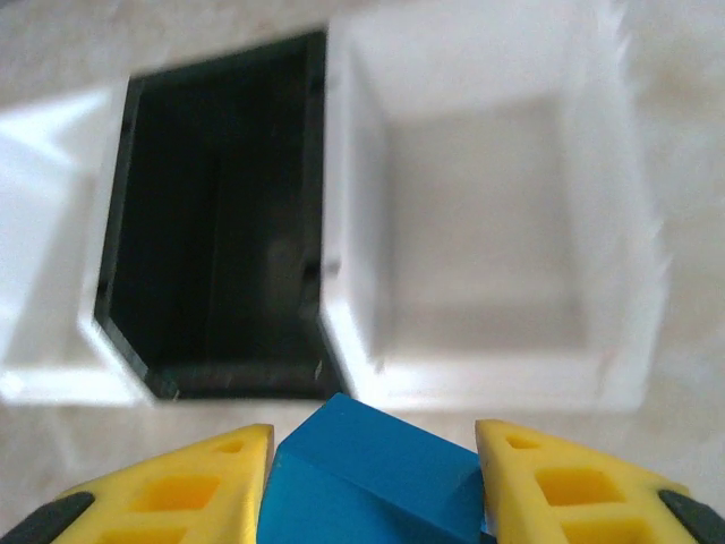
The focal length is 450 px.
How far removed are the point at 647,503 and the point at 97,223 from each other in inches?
9.93

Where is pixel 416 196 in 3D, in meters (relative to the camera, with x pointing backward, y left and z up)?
(-0.264, -0.032, 0.047)

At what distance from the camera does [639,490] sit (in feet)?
0.21

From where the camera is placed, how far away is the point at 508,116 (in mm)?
257

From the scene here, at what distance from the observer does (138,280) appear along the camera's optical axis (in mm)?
235

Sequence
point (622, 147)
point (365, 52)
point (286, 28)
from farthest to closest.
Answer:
point (286, 28) → point (365, 52) → point (622, 147)

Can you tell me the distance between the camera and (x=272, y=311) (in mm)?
272

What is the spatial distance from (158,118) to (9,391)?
0.20 meters

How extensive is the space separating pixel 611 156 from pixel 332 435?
142 millimetres

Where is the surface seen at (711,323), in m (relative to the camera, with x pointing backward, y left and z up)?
(-0.204, -0.161, -0.022)

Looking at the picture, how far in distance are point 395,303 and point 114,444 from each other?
0.21 m

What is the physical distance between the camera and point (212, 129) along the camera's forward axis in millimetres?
285

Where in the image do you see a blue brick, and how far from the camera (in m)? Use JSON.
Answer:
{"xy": [374, 482], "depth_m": 0.076}

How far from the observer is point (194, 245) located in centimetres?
28.2

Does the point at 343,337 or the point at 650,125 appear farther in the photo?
the point at 650,125

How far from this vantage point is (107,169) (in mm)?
238

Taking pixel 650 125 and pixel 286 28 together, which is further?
pixel 286 28

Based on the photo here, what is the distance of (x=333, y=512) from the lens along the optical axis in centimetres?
7.6
